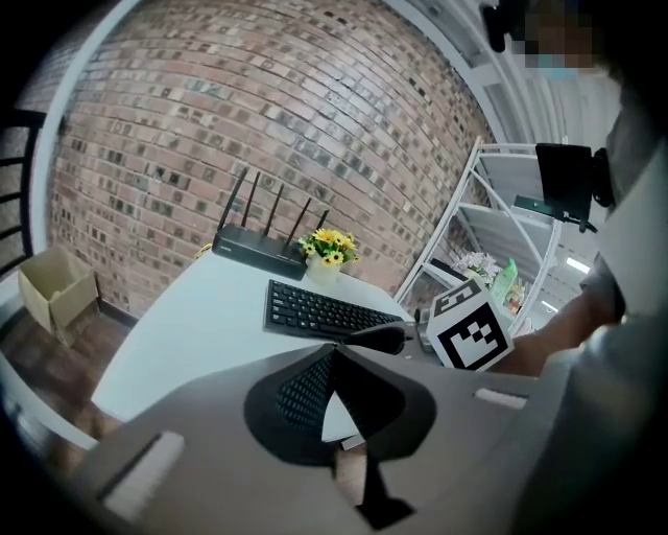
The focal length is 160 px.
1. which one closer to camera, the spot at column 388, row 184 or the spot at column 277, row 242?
The spot at column 277, row 242.
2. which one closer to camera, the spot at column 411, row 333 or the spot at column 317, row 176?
The spot at column 411, row 333.
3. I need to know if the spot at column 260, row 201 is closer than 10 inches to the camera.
No.
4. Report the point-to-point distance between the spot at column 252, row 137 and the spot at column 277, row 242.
Approx. 15.6 inches.
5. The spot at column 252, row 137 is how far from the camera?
Approx. 16.6 inches.
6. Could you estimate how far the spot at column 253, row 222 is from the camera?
Approx. 21.5 inches.
